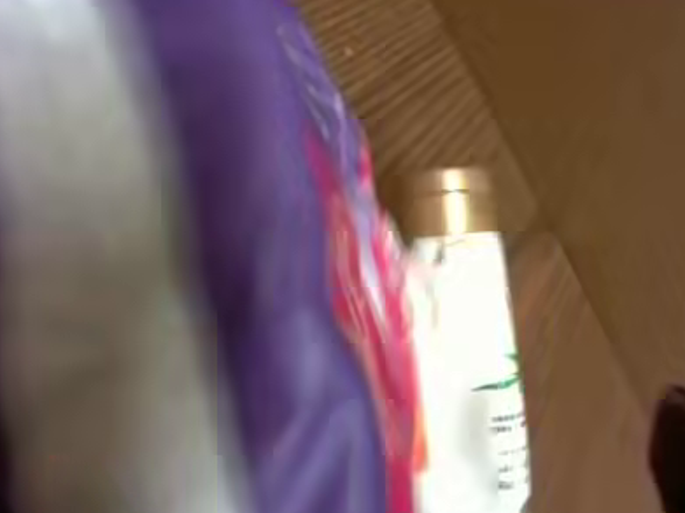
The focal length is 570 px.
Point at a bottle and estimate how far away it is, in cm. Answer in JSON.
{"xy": [473, 463], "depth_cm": 21.8}
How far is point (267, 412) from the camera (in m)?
0.163
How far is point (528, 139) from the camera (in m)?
0.330
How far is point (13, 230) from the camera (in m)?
0.144
